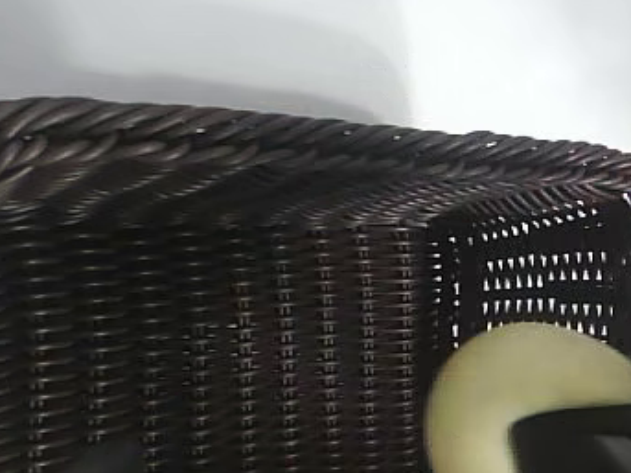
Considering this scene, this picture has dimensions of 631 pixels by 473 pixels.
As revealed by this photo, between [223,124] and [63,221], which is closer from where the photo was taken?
[223,124]

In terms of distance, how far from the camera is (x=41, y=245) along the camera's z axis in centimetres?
31.3

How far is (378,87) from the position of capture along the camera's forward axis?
41.7cm

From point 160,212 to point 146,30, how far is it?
70mm

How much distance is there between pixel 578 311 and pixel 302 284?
0.354 feet

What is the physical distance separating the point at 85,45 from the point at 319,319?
13.3 centimetres

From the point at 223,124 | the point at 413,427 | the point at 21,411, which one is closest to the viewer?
the point at 223,124

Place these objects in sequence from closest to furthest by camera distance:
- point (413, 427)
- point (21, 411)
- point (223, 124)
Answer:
point (223, 124) < point (21, 411) < point (413, 427)

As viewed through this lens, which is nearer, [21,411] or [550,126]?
[21,411]

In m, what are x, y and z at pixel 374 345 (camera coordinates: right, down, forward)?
(0.025, 0.045, 0.393)

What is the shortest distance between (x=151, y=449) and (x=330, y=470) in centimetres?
8.0

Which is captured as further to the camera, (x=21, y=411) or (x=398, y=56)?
(x=398, y=56)

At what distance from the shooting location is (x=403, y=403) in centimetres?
40.3

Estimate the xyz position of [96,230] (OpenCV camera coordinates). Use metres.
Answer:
(-0.073, -0.002, 0.323)

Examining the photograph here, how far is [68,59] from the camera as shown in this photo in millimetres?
333

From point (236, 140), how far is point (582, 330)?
0.181m

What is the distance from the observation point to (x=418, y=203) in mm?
354

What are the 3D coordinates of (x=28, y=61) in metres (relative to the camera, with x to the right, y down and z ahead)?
(-0.094, -0.058, 0.325)

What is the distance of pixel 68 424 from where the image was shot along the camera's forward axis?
0.320m

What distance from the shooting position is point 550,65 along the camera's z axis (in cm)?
48.9

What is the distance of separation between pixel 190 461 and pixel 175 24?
160 mm

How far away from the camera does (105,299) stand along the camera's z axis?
32.7 centimetres

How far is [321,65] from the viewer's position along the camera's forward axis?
1.306 ft
